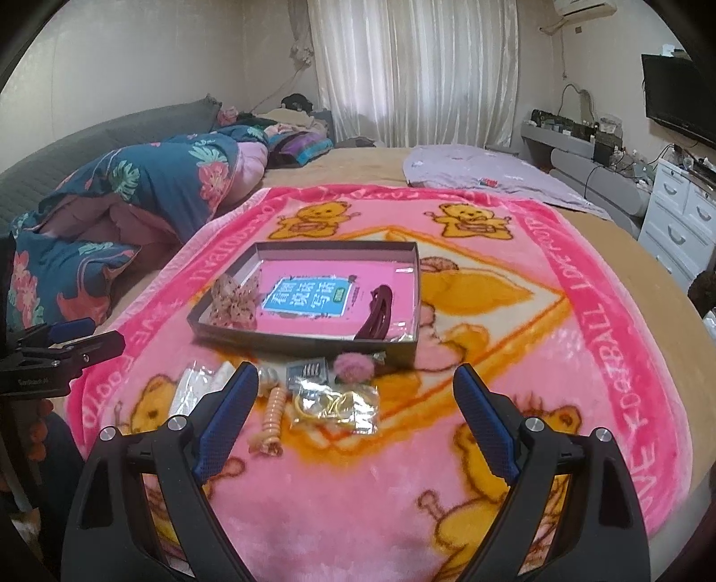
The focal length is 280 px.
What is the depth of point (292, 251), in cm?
49.1
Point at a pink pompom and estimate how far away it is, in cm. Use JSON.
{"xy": [354, 368], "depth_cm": 26.4}
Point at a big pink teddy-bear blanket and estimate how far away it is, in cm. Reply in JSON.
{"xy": [520, 300], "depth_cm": 35.5}
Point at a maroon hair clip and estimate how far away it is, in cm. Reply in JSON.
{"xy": [376, 326], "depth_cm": 32.2}
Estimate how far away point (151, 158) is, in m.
0.455
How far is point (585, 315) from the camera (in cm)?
31.1
